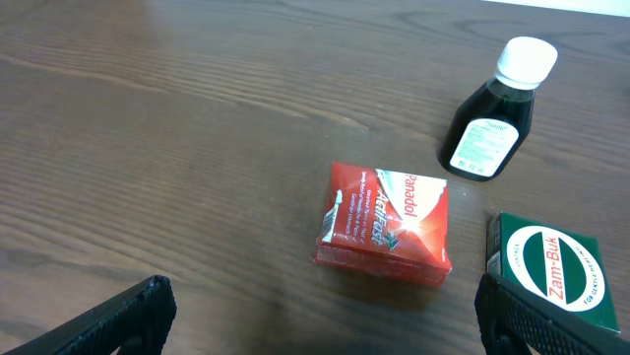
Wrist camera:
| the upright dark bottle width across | 44 millimeters |
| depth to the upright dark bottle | 223 millimeters |
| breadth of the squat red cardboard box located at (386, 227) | 80 millimeters |
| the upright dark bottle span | 112 millimeters |
